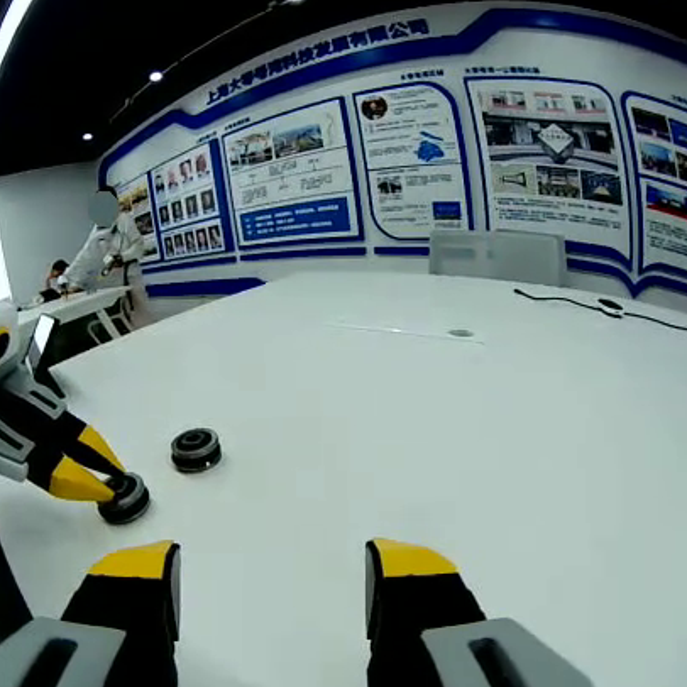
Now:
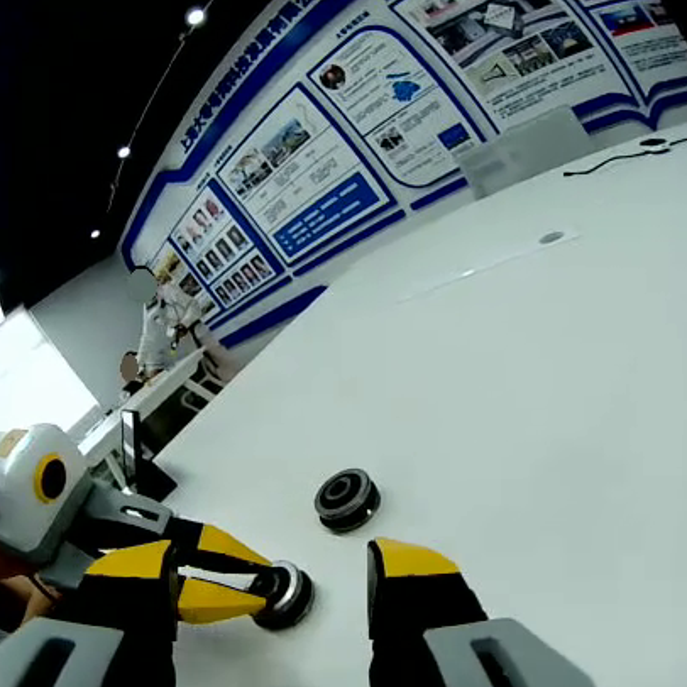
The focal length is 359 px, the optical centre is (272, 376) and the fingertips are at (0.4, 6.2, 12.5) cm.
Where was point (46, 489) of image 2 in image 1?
out of view
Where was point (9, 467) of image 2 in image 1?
out of view
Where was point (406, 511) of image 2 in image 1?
[239, 475]
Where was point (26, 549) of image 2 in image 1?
out of view
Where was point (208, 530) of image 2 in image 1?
[89, 430]
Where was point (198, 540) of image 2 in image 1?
[80, 434]
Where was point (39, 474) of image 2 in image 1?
out of view
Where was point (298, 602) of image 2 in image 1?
[135, 506]
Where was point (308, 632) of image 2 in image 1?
[135, 533]
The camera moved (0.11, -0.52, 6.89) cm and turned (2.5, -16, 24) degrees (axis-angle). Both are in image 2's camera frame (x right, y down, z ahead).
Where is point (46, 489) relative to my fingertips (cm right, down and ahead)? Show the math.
Match in image 1: out of view, so can't triangulate
Depth by eye ~ 15.3 cm
Right of the camera ~ -11.7 cm
Down from the camera ~ 5.9 cm
From the fingertips = (right, down, depth) - fingertips = (-11.7, 5.9, 15.3) - (0.4, 6.2, 12.5) = (-12.1, -0.3, 2.8) cm
Would the fingertips close on that exact spot? no
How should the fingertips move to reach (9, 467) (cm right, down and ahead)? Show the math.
Match in image 1: out of view, so can't triangulate
Depth by eye ~ 13.7 cm
Right of the camera ~ -12.9 cm
Down from the camera ~ 4.5 cm
From the fingertips = (right, down, depth) - fingertips = (-12.9, 4.5, 13.7) - (0.4, 6.2, 12.5) = (-13.3, -1.7, 1.2) cm
Would the fingertips close on that exact spot? no
